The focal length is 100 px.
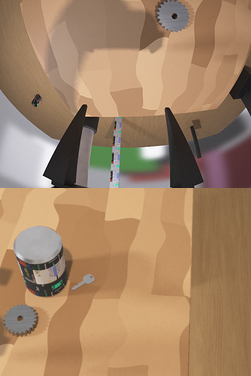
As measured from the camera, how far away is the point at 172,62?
0.600 feet

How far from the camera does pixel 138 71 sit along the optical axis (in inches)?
7.99

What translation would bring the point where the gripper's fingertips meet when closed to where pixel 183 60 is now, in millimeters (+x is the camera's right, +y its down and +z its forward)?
(116, -83, 54)

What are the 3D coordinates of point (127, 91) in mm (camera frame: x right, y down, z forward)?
(6, -5, 244)

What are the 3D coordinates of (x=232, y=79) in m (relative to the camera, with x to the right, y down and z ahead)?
(0.335, -0.043, 0.193)

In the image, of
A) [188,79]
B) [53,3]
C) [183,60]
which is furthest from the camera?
[188,79]

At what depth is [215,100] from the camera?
261 millimetres

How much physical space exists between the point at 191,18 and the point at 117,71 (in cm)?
17.6

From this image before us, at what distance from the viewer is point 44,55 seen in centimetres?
16.7

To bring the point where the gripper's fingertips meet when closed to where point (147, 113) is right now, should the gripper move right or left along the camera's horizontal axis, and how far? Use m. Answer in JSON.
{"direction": "right", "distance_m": 0.067}

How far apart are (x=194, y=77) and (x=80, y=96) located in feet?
0.967

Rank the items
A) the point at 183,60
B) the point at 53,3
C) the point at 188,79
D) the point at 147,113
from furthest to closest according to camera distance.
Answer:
1. the point at 147,113
2. the point at 188,79
3. the point at 183,60
4. the point at 53,3

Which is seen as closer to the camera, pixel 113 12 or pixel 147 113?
pixel 113 12

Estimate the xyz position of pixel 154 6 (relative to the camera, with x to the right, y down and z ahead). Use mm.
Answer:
(44, -132, 111)

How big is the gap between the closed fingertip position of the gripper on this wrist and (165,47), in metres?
0.128

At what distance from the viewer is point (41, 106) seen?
2009 millimetres

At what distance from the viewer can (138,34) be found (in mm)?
148

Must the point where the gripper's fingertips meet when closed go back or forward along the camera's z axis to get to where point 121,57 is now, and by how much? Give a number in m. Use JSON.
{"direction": "forward", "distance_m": 0.059}

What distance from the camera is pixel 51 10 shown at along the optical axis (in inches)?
4.08

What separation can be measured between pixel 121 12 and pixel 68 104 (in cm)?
29.3

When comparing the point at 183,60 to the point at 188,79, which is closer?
the point at 183,60

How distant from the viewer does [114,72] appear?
206 millimetres

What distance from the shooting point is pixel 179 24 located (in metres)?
0.116

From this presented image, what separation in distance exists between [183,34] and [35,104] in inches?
96.03

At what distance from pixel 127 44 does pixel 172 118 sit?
0.443 feet

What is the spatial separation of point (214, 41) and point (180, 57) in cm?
9.1
